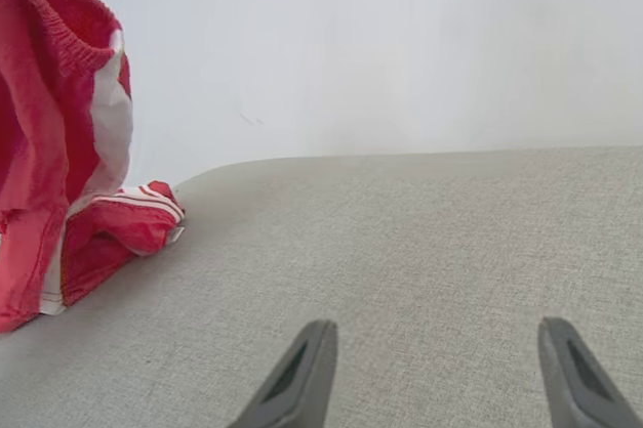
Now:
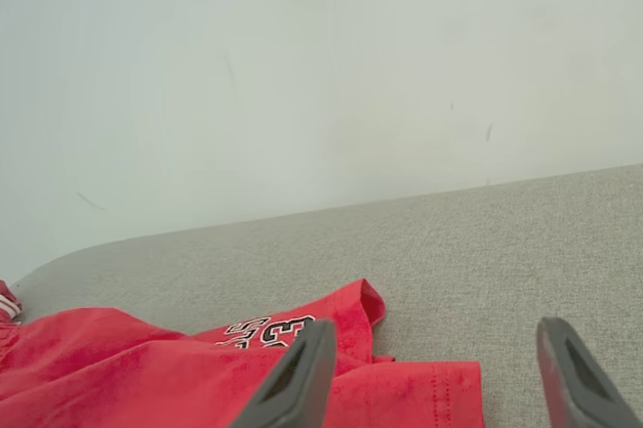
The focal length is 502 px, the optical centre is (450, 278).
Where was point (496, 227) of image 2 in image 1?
out of view
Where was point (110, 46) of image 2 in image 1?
out of view
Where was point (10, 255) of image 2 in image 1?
[166, 161]
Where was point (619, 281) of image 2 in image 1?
out of view
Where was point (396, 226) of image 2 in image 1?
[589, 179]
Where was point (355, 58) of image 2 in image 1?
out of view
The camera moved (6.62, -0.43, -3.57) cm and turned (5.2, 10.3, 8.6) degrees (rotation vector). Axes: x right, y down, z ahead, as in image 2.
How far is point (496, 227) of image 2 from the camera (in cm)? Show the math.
Match in image 1: out of view, so can't triangulate
Estimated depth ≈ 35.3 cm
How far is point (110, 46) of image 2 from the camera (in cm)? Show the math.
Match in image 1: out of view, so can't triangulate
Estimated depth ≈ 54.3 cm
